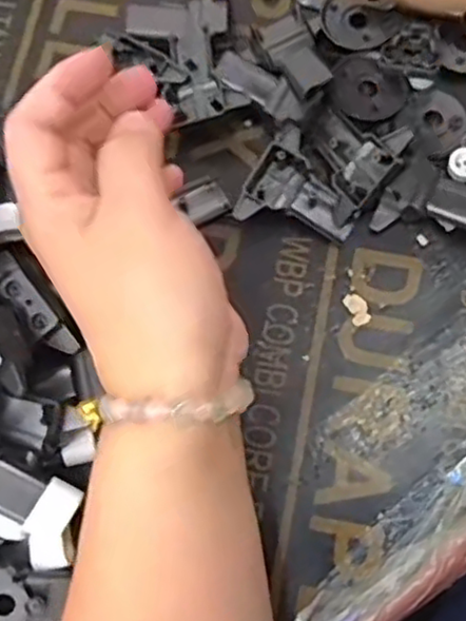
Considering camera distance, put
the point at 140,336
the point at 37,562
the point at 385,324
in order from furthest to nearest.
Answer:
the point at 385,324
the point at 37,562
the point at 140,336

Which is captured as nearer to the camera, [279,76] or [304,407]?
[304,407]

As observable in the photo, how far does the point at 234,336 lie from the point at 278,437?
0.090m

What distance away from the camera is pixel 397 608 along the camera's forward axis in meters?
0.323

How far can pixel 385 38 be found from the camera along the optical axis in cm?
40.1

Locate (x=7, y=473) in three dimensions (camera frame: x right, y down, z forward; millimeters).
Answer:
(-97, 71, 316)

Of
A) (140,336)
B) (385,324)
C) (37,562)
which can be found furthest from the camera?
(385,324)

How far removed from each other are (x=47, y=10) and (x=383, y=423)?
309 mm

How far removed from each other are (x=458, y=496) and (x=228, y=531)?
0.127 m

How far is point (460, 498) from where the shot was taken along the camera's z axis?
0.333 meters

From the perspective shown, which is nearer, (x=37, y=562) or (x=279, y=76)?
(x=37, y=562)

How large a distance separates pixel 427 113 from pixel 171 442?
9.63 inches

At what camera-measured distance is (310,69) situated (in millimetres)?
386

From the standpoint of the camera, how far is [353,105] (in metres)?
0.397

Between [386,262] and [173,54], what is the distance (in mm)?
163

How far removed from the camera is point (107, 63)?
0.295 meters

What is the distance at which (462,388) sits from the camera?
34.9 centimetres

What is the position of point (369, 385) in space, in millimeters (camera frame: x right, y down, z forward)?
(71, 39, 357)

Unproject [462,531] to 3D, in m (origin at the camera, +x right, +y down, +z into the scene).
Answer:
(0.110, 0.106, 0.325)

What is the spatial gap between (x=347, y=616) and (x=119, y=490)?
139mm

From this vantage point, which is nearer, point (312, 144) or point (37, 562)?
point (37, 562)

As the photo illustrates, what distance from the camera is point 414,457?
34.3cm

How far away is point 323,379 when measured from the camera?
14.18 inches
